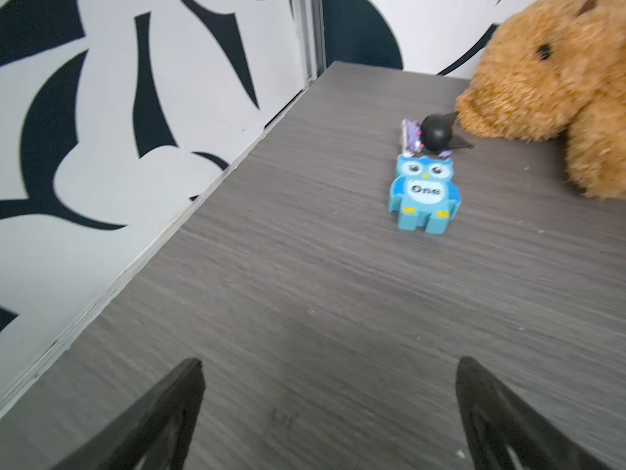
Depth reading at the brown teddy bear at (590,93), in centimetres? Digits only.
20.7
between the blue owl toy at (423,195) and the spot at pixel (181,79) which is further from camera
spot at pixel (181,79)
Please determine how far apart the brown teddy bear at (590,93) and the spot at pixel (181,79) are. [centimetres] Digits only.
38.2
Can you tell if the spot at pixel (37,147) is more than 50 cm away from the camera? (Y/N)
N
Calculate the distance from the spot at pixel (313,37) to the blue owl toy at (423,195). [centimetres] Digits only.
35.2
